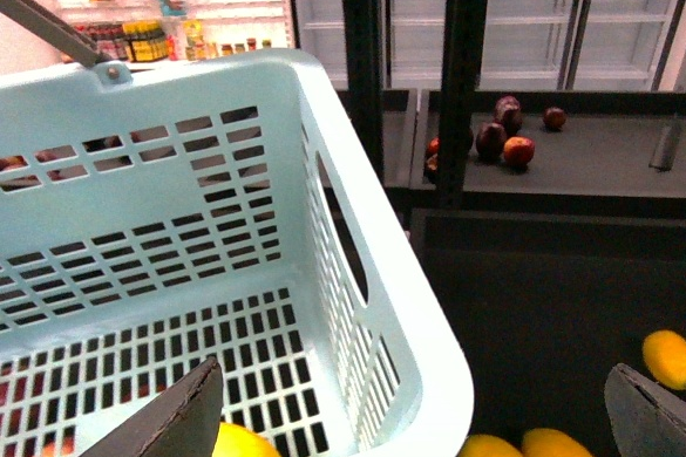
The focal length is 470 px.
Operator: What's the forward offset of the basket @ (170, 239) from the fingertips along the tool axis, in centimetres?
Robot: 25.7
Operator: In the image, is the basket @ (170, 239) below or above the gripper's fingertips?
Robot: above
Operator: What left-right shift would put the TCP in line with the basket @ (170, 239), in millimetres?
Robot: left by 171
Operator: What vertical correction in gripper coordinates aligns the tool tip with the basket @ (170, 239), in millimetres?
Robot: down by 92
